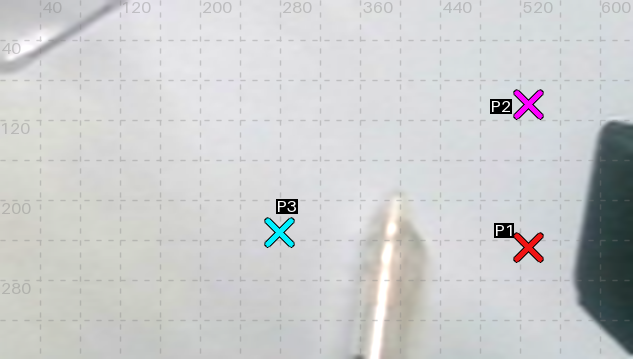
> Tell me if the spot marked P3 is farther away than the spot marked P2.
No.
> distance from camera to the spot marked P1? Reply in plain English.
From where the picture was taken, the spot marked P1 is about 9.5 inches away.
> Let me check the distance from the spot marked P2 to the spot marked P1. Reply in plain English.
The direct distance between the spot marked P2 and the spot marked P1 works out to 2.2 inches.
